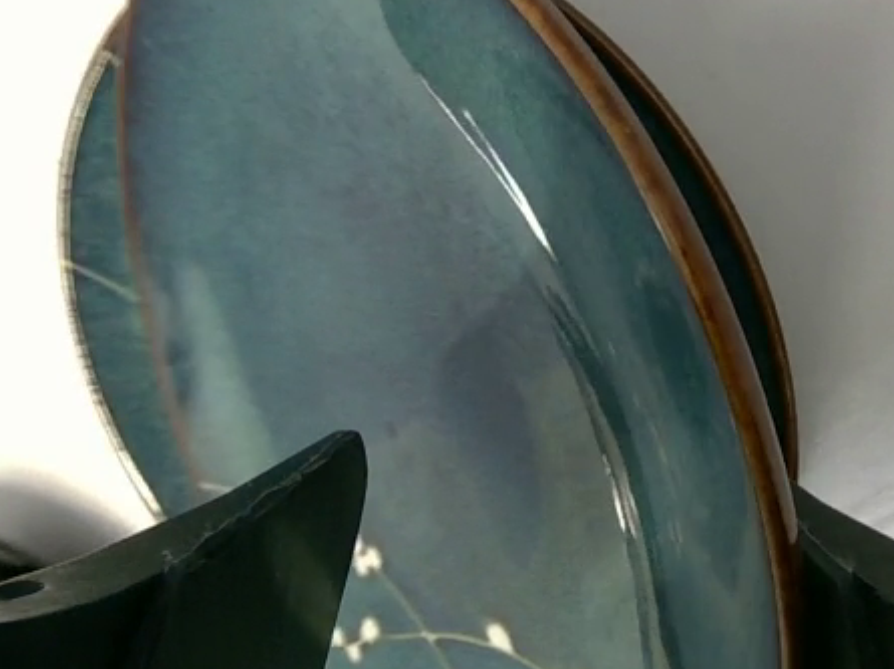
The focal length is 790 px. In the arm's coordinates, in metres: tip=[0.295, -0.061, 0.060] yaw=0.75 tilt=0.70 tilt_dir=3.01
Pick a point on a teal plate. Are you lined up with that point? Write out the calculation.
Teal plate: at (410, 232)
Spot straight below the gripper: (626, 376)
Offset right in the picture ≈ -0.039 m
Offset up in the picture ≈ 0.035 m
Picture right, in the arm's axes = (cos(yaw), sin(yaw)) = (cos(0.75), sin(0.75)) = (0.732, 0.682)
Picture up, in the arm's axes = (-sin(yaw), cos(yaw)) = (-0.682, 0.732)
Move = offset right × picture right + offset up × picture up = -0.039 × (0.732, 0.682) + 0.035 × (-0.682, 0.732) = (-0.052, -0.001) m
Target = tip + move = (0.295, -0.061) + (-0.052, -0.001) = (0.243, -0.062) m
Distance to move = √((-0.052)² + (-0.001)²) = 0.052 m
Lined up (within 0.02 m)? 0.052 ≥ 0.02, so no
